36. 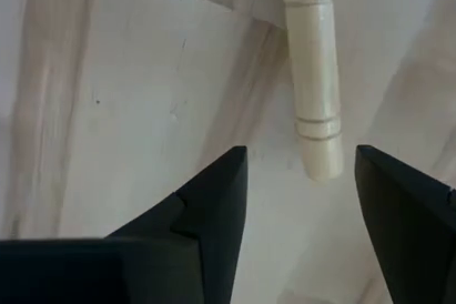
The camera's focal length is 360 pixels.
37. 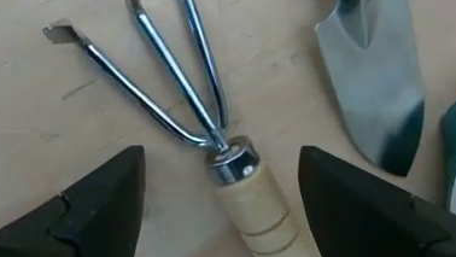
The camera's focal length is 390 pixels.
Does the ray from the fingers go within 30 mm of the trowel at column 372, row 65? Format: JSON {"result": false}
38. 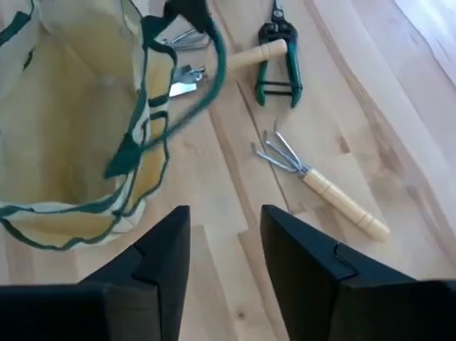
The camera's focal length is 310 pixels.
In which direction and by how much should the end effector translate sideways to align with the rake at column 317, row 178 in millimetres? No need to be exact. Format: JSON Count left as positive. {"left_mm": -105}
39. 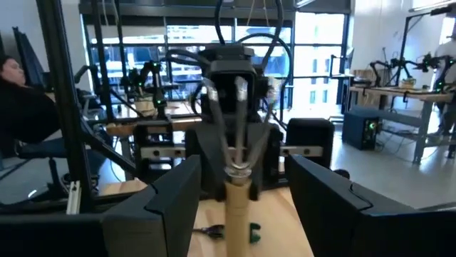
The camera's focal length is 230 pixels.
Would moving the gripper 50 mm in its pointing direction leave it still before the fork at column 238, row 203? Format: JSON {"result": false}
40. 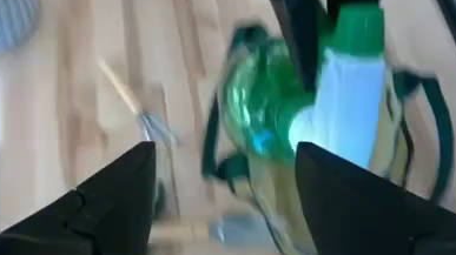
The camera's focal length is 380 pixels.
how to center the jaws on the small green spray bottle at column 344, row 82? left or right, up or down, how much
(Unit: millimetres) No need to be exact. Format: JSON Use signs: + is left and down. {"left_mm": -45, "down_mm": -11}
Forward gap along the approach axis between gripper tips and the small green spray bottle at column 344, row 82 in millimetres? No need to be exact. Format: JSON {"result_mm": 35}
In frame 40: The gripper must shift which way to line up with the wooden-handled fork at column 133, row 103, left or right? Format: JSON {"result": "left"}
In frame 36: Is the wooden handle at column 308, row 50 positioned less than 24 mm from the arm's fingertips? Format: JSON {"result": false}
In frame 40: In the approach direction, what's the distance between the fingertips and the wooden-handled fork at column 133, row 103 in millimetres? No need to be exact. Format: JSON {"result_mm": 348}
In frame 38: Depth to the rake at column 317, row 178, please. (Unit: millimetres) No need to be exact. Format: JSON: {"result_mm": 310}
